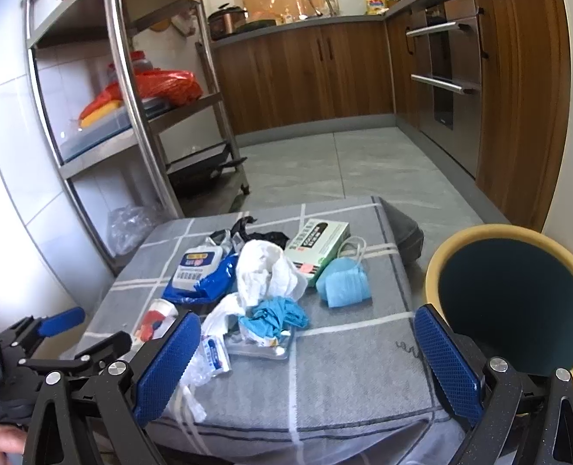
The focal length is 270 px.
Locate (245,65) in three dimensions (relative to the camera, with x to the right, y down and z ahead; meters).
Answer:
(-0.288, -1.081, 1.474)

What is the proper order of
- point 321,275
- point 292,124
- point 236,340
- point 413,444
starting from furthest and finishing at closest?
point 292,124 > point 321,275 > point 236,340 > point 413,444

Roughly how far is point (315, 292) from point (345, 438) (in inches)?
7.30

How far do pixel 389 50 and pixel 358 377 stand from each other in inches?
69.50

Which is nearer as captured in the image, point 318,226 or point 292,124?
point 318,226

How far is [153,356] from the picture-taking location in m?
0.078

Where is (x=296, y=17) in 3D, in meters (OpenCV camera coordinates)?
(0.032, -1.703, 1.612)

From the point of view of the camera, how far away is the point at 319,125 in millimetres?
1677

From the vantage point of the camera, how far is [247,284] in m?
0.267

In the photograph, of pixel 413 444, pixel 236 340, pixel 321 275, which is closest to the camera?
pixel 413 444

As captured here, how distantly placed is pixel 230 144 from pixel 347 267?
34.02 inches

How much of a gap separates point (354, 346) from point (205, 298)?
0.545 ft

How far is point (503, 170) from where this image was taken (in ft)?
1.676

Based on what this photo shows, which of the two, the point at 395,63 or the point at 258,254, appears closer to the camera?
the point at 258,254

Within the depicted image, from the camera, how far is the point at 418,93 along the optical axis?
1044 mm

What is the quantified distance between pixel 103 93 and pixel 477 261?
86.5cm

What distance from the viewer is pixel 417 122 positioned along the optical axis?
116.1cm

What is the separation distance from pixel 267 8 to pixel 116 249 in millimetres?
2062

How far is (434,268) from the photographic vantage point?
0.271 metres

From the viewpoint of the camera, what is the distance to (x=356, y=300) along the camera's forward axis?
0.964 feet

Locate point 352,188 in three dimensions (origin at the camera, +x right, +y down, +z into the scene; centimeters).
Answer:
(25.7, -17.3, 101.6)

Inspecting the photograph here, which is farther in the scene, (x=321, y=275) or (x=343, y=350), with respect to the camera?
(x=321, y=275)

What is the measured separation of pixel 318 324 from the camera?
0.955 feet
